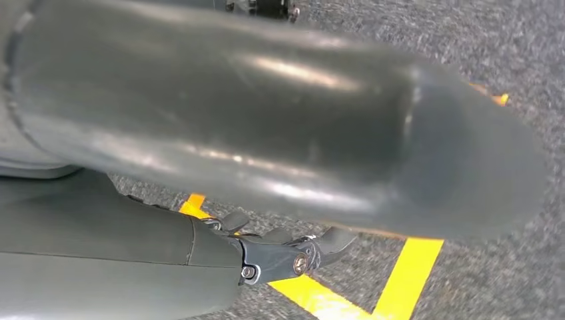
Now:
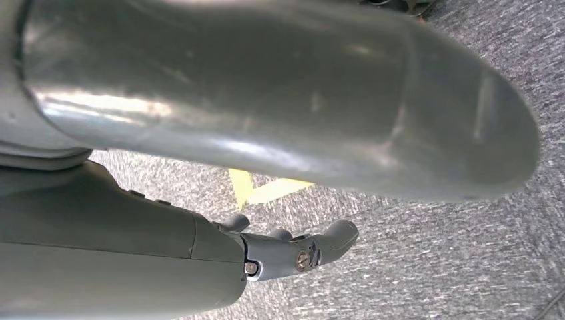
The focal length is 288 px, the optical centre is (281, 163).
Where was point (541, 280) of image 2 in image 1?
out of view
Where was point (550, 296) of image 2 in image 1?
out of view
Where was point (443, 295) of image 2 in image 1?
out of view
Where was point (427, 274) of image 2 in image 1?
out of view
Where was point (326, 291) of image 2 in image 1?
out of view
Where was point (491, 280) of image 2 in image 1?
out of view
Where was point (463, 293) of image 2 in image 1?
out of view
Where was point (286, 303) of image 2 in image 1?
out of view
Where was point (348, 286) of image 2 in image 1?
out of view
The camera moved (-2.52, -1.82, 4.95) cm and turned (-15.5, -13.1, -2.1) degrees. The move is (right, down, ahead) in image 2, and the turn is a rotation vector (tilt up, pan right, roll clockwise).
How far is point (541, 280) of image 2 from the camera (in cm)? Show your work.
Match in image 1: out of view, so can't triangulate
Depth ≈ 42.8 cm
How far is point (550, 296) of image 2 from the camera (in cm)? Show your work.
Match in image 1: out of view, so can't triangulate
Depth ≈ 42.3 cm
